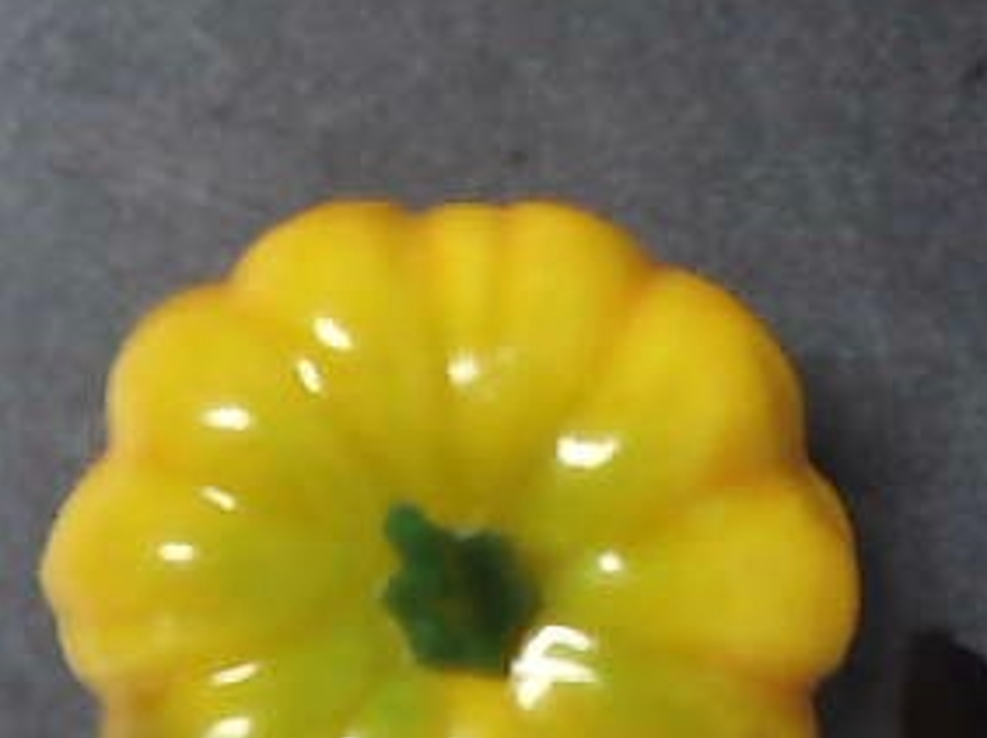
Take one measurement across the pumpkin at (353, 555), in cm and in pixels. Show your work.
Actual size ≈ 6.8 cm
Endpoints: (98, 458), (818, 732)
Size in the image = √((818 − 98)² + (732 − 458)²) = 770 px
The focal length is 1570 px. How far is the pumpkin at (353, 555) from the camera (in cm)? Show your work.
Depth = focal length × actual size ÷ size in the image = 1570 × 6.8 ÷ 770 = 13.9 cm
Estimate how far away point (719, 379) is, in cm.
13.7
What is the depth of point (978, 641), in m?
0.191
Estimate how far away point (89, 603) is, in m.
0.134
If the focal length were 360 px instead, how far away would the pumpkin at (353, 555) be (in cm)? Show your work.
Depth = focal length × actual size ÷ size in the image = 360 × 6.8 ÷ 770 = 3.2 cm
